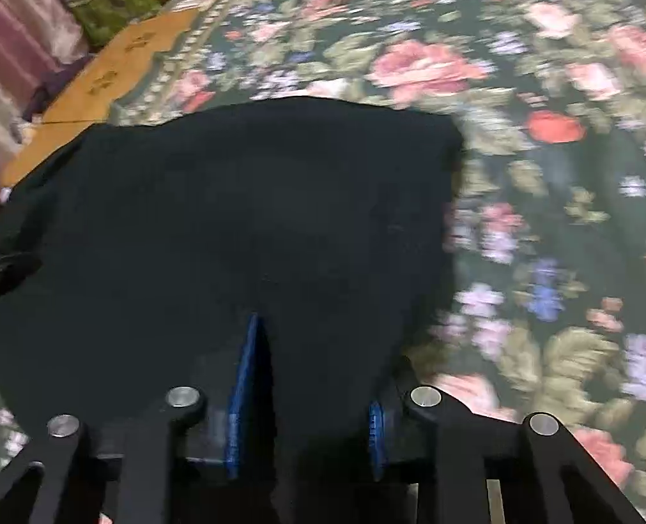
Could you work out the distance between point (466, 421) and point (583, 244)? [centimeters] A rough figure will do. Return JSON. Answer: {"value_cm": 11}
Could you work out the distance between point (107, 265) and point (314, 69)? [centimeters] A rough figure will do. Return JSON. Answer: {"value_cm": 16}
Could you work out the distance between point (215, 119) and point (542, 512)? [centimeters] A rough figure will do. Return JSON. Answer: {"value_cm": 22}
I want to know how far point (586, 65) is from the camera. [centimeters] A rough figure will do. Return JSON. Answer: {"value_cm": 18}
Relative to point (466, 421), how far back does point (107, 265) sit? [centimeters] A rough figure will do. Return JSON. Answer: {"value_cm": 11}
